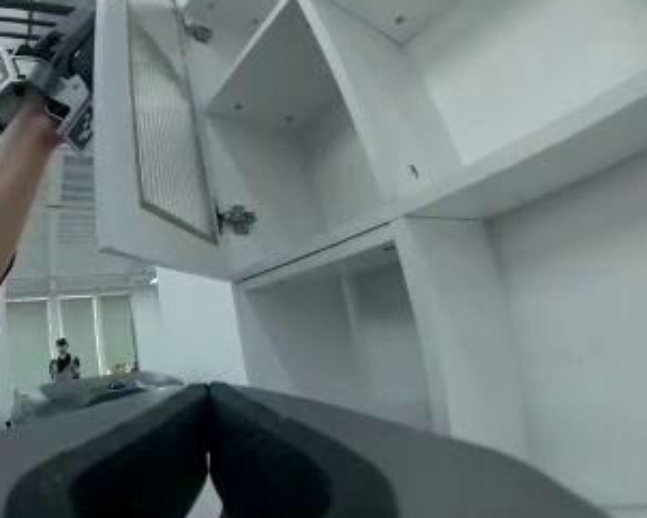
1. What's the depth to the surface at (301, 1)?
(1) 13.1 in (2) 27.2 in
(1)
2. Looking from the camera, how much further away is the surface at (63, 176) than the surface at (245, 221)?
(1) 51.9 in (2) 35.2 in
(1)
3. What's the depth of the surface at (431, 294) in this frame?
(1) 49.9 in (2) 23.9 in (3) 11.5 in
(3)
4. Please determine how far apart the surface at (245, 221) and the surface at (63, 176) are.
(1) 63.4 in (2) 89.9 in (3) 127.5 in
(2)
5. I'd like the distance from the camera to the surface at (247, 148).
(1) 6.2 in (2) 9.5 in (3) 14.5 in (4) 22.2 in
(4)
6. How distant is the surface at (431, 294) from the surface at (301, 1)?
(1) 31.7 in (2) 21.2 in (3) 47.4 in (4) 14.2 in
(4)
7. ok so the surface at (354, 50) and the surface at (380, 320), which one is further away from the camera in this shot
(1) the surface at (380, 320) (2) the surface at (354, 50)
(1)
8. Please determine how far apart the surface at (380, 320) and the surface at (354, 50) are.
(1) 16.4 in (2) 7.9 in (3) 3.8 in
(1)
